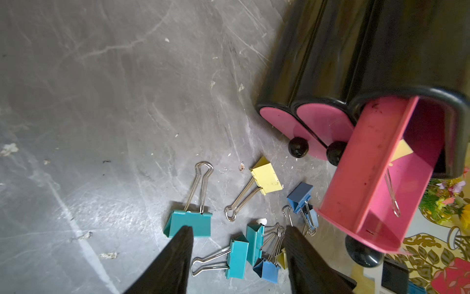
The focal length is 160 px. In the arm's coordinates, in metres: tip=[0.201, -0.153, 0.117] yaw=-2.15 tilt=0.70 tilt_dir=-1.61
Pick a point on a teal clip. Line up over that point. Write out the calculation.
Teal clip: at (198, 224)
Where the gripper would land: (177, 179)
Error right in the image: about 0.018 m
Error up in the image: about -0.054 m
Image right, in the arm's axes = (cos(yaw), sin(yaw)) = (cos(-2.15), sin(-2.15)) = (-0.547, -0.837)
Image up, in the arm's axes = (-sin(yaw), cos(yaw)) = (0.837, -0.547)
Move = error right * image right + error up * image up = 0.018 * (-0.547, -0.837) + (-0.054) * (0.837, -0.547) = (-0.055, 0.014) m
Target = tip + move = (0.201, -0.153) + (-0.055, 0.014) = (0.146, -0.139) m
Distance to move = sqrt((-0.055)^2 + 0.014^2) = 0.057 m
Lined up to begin with (within 0.02 m)? 0.057 >= 0.02, so no
